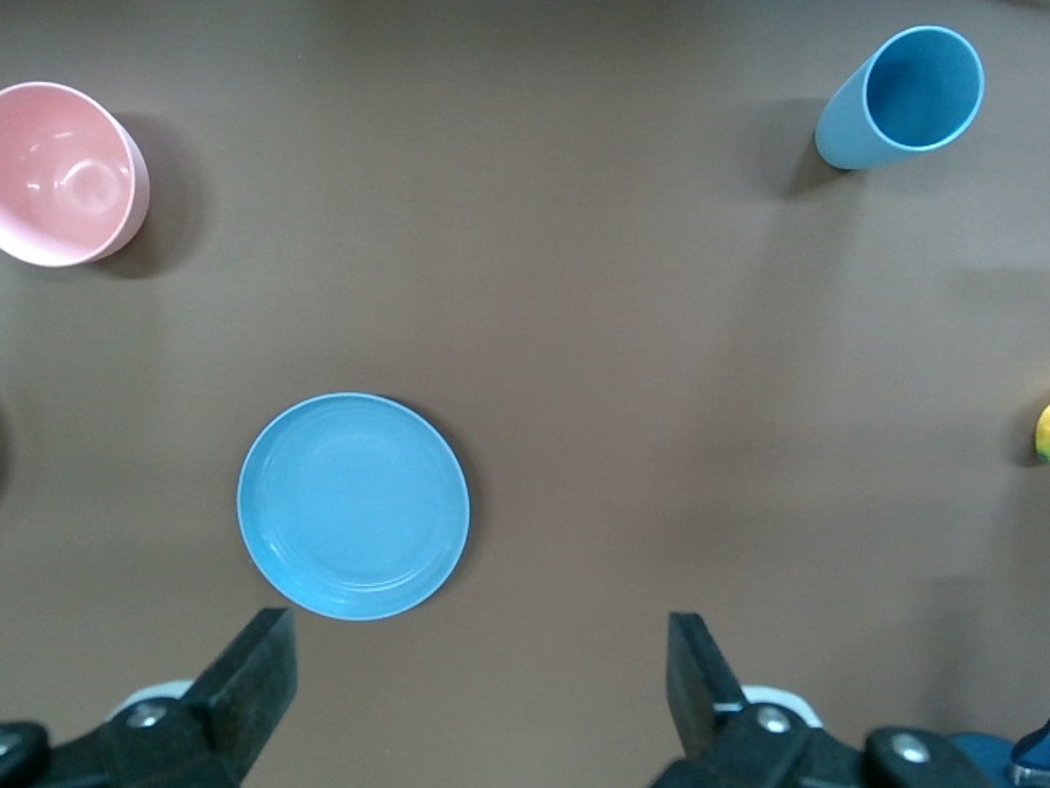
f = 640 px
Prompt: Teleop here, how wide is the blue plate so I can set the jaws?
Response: 19.9 cm

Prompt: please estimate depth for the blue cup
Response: 46.1 cm

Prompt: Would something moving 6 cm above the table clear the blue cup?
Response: no

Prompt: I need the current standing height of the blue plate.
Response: 1.6 cm

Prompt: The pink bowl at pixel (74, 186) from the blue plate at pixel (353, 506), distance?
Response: 35.4 cm

